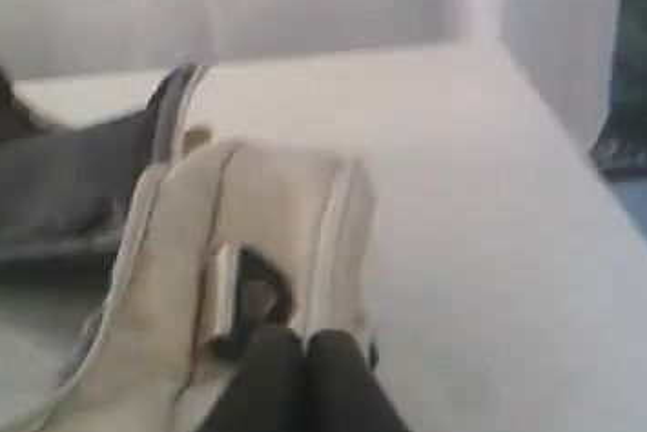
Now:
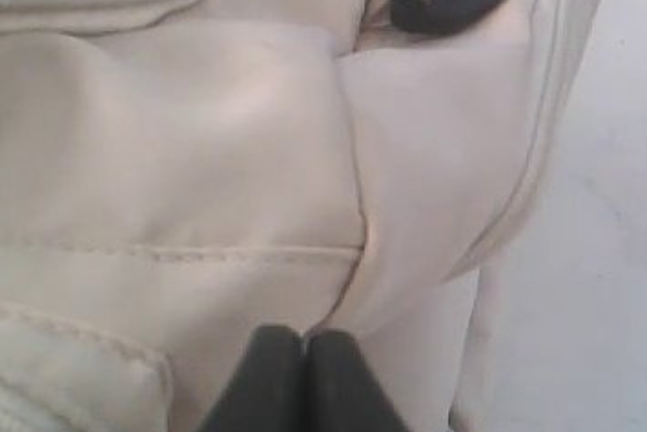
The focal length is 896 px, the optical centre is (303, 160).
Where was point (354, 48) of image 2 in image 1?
[189, 377]
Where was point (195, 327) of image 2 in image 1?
out of view
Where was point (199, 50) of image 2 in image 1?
out of view
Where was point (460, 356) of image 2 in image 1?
out of view
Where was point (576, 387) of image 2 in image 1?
out of view
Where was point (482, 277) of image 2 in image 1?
out of view
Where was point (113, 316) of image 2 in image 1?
out of view
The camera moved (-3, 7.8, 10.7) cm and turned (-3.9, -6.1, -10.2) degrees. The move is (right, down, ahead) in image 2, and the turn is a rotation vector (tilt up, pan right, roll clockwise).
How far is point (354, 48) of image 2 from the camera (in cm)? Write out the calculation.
Match in image 1: (189, 377)
Lens distortion: small
Without the rotation = (189, 377) rotated by (3.9, 6.1, 10.2) degrees = (255, 297)
Disparity in y = 297 - 48 = 249 px
Pixels from centre = 297 - 160 = 137 px
Depth = (focal length * move down - pixels from centre * move ahead) / disparity = (896 * 7.8 - 137 * 10.7) / 249 = (6988.8 - 1465.9) / 249 = 5522.9 / 249 = 22.2 cm
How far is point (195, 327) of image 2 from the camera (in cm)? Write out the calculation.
Match in image 1: out of view, so can't triangulate
Depth ≈ 14.6 cm
